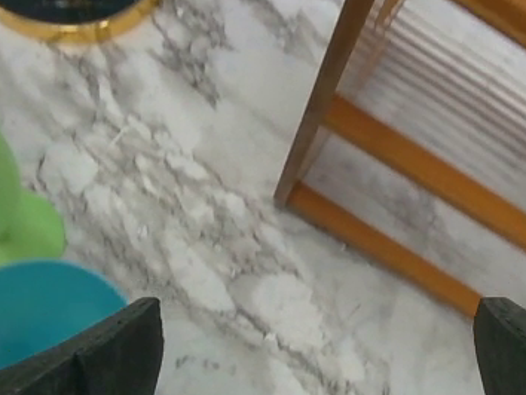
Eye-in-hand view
**left or right to line up w/ the blue bowl at (27, 306)?**
Left

